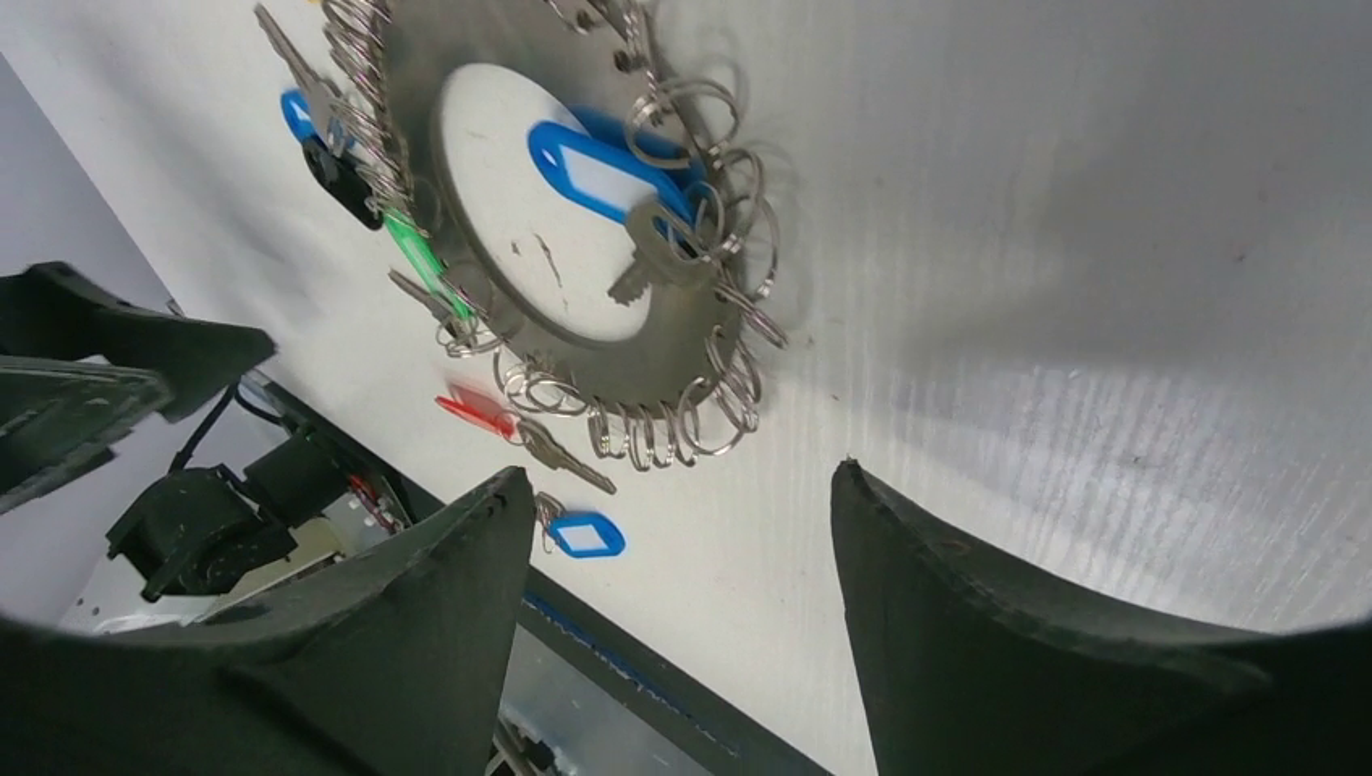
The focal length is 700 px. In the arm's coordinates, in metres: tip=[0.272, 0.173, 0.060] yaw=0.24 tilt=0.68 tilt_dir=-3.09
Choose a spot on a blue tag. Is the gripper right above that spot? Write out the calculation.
Blue tag: pixel (583, 532)
Going straight down, the gripper lands at: (795, 365)
Gap right in the picture ≈ -0.095 m
Gap up in the picture ≈ -0.154 m
Picture right, in the arm's axes = (cos(yaw), sin(yaw)) = (cos(0.24), sin(0.24)) = (0.971, 0.238)
Picture up, in the arm's axes = (-sin(yaw), cos(yaw)) = (-0.238, 0.971)
Move = gap right · picture right + gap up · picture up = -0.095 · (0.971, 0.238) + (-0.154) · (-0.238, 0.971) = (-0.056, -0.172) m
Goal = tip + move = (0.272, 0.173) + (-0.056, -0.172) = (0.216, 0.001) m
Length of the move = √((-0.056)² + (-0.172)²) = 0.181 m
Lined up (within 0.02 m)? 0.181 ≥ 0.02, so no
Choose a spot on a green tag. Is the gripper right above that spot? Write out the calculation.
Green tag: pixel (402, 227)
Going straight down, the gripper lands at: (795, 365)
Gap right in the picture ≈ -0.164 m
Gap up in the picture ≈ -0.017 m (as if seen from straight overhead; perspective puts the point's pixel above the landing spot)
Picture right, in the arm's axes = (cos(yaw), sin(yaw)) = (cos(0.24), sin(0.24)) = (0.971, 0.238)
Picture up, in the arm's axes = (-sin(yaw), cos(yaw)) = (-0.238, 0.971)
Move = gap right · picture right + gap up · picture up = -0.164 · (0.971, 0.238) + (-0.017) · (-0.238, 0.971) = (-0.155, -0.056) m
Goal = tip + move = (0.272, 0.173) + (-0.155, -0.056) = (0.117, 0.117) m
Length of the move = √((-0.155)² + (-0.056)²) = 0.165 m
Lined up (within 0.02 m)? 0.165 ≥ 0.02, so no
